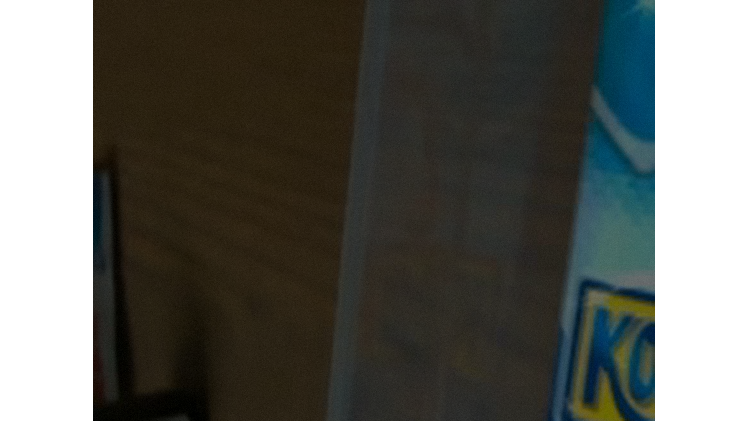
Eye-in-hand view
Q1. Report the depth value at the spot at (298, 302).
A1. 0.337 meters

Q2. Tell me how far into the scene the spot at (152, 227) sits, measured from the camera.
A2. 0.407 meters

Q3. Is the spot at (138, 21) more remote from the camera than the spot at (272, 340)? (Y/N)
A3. Y

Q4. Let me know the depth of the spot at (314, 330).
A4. 0.331 meters

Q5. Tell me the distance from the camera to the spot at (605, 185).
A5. 0.209 meters

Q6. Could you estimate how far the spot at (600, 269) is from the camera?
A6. 0.210 meters

